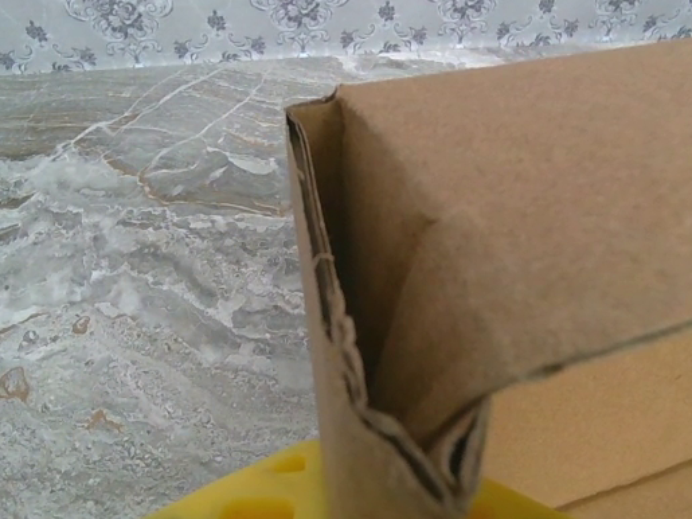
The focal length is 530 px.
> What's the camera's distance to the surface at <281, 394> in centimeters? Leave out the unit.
21.0
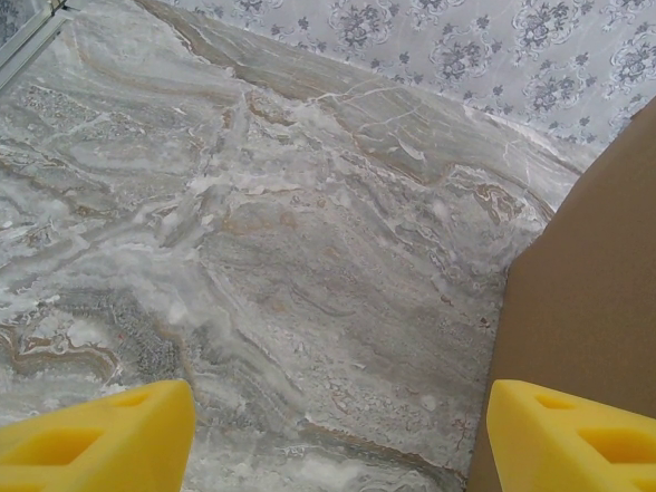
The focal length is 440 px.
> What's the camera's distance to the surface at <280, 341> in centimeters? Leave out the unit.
29.1
